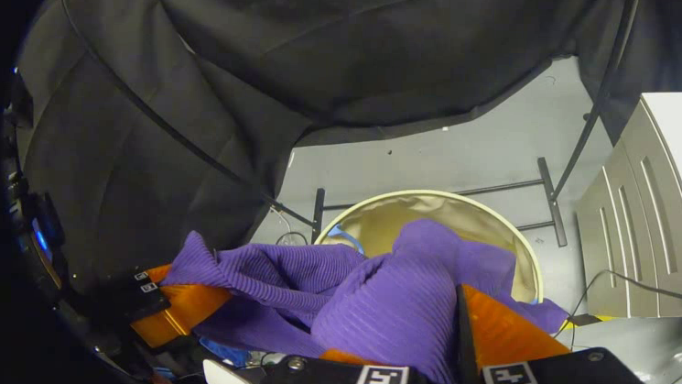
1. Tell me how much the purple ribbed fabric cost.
I can't tell what the purple fabric cost from a photo.
2. From the spot at pixel (555, 2), how far is the white cabinet at (674, 213)? Answer in a sentence.
The 3D distance between the spot at pixel (555, 2) and the white cabinet at (674, 213) comes to 100.0 centimetres.
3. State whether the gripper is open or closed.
The gripper's orange fingers look spread apart, so it appears open, with purple fabric between and around them.
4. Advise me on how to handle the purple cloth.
Pinch a fold firmly and lift slowly.
